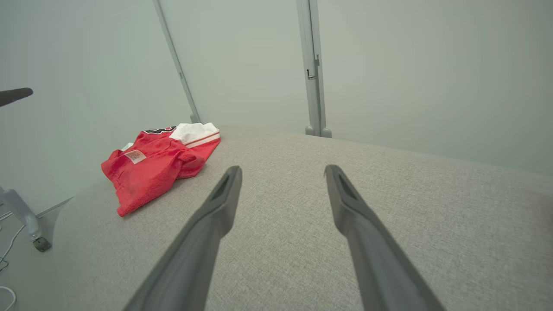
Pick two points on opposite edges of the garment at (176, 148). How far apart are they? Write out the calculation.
True size: about 23.9 cm
Edges: (113, 184), (214, 127)
Apparent size = sqrt((214 - 113)^2 + (184 - 127)^2) = 116 px
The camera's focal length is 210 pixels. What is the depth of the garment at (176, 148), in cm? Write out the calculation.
Depth = focal length * true size / apparent size = 210 * 23.9 / 116 = 43.3 cm
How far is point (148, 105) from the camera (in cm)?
118.2
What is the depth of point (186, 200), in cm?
31.4
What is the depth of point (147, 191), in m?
0.321
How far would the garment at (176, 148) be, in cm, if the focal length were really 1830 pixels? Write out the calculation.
Depth = focal length * true size / apparent size = 1830 * 23.9 / 116 = 377.0 cm
